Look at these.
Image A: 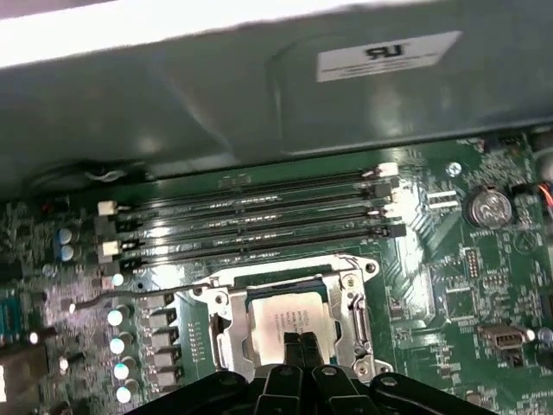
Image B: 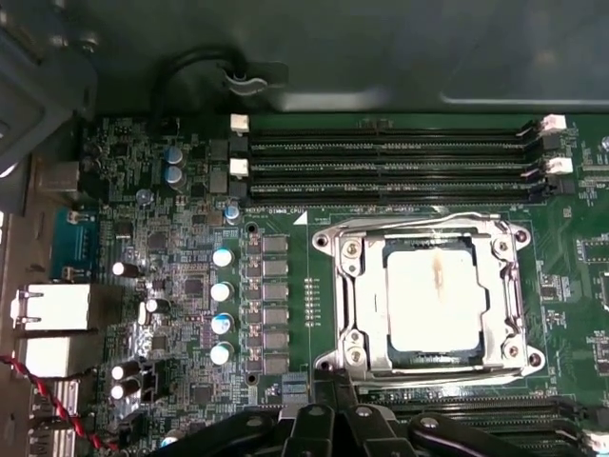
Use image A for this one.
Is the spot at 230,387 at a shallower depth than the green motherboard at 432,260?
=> Yes.
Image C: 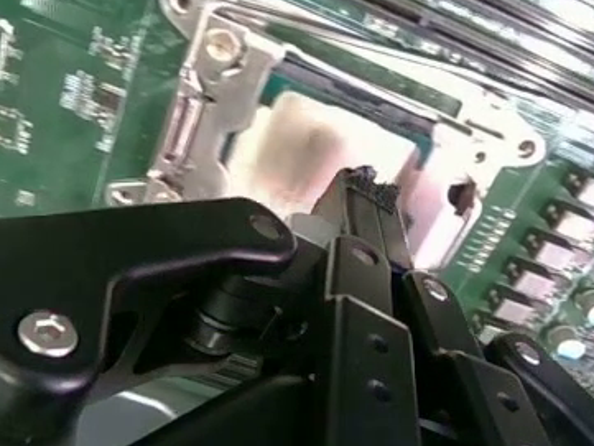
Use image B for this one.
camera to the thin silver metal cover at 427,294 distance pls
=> It's 164 mm away.
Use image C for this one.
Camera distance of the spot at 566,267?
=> Approximately 187 mm.
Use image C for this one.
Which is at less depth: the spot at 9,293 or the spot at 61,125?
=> It's the spot at 9,293.
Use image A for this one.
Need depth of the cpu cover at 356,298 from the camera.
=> Somewhere near 179 mm.
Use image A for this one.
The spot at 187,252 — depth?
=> 187 mm.
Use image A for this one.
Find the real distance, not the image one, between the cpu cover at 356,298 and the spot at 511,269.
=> 86 mm or so.
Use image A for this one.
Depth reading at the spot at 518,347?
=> Depth: 177 mm.
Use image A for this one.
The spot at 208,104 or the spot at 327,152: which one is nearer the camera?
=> It's the spot at 208,104.
